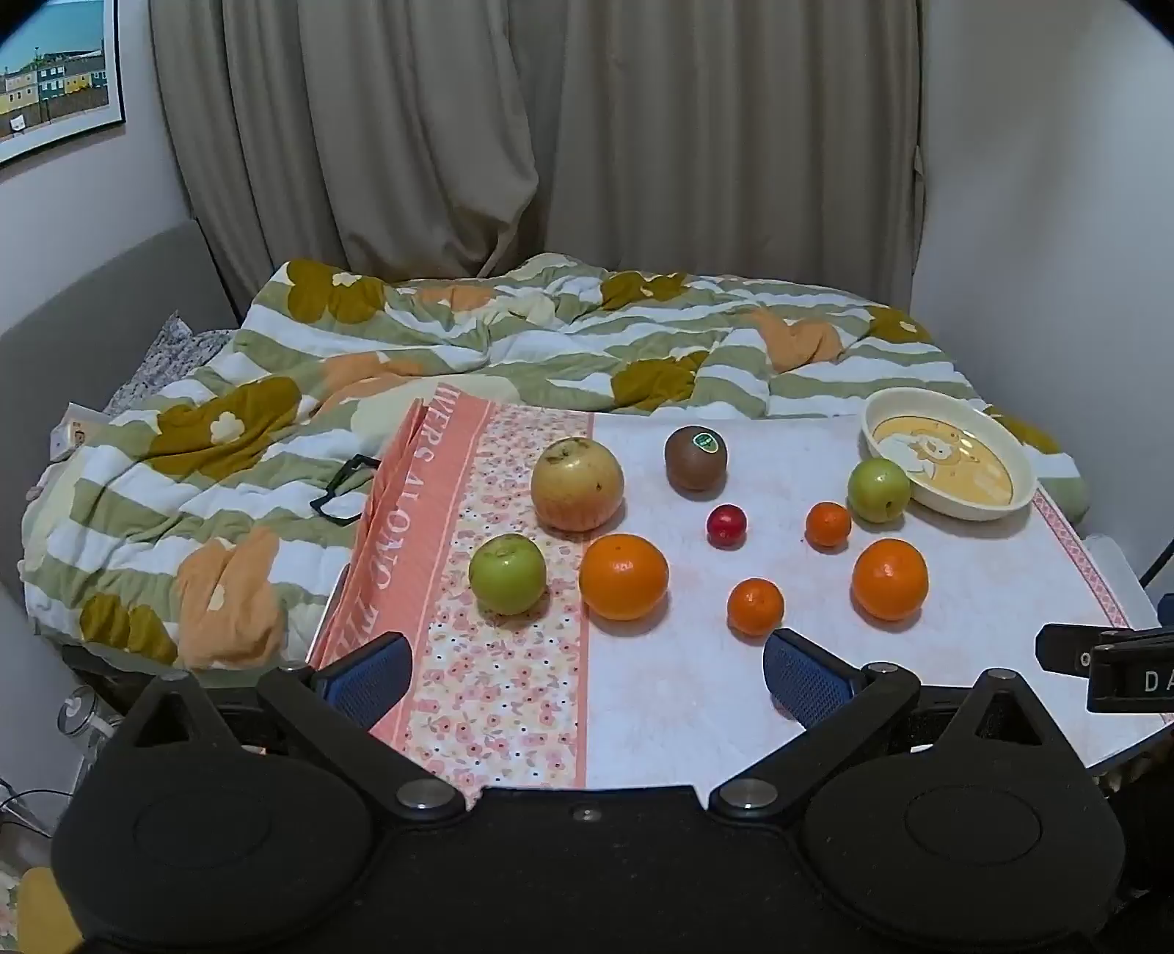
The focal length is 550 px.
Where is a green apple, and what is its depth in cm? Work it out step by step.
Pixel: (507, 568)
Edges: (498, 536), (517, 613)
Span in the image = √((517 - 498)² + (613 - 536)²) = 79 px
Actual span ≈ 5.2 cm
Distance = focal length · actual span / span in the image = 550 · 5.2 / 79 = 36.2 cm
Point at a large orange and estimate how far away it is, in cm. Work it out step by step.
Pixel: (625, 571)
Edges: (579, 577), (668, 577)
Span in the image = 668 - 579 = 89 px
Actual span ≈ 5.7 cm
Distance = focal length · actual span / span in the image = 550 · 5.7 / 89 = 35.2 cm
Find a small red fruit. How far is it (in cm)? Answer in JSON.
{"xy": [727, 521], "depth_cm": 39.7}
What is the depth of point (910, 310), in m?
1.353
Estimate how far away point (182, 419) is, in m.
0.793
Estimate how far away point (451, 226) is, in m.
1.331
